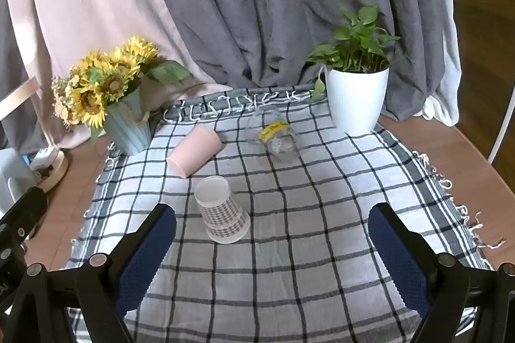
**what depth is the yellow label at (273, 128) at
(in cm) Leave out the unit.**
51

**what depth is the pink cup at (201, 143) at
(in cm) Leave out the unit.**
52

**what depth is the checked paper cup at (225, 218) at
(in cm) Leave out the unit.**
36

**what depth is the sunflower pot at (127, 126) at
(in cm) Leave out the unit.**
55

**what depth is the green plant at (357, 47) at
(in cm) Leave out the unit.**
46

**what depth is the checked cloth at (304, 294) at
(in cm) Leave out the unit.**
30

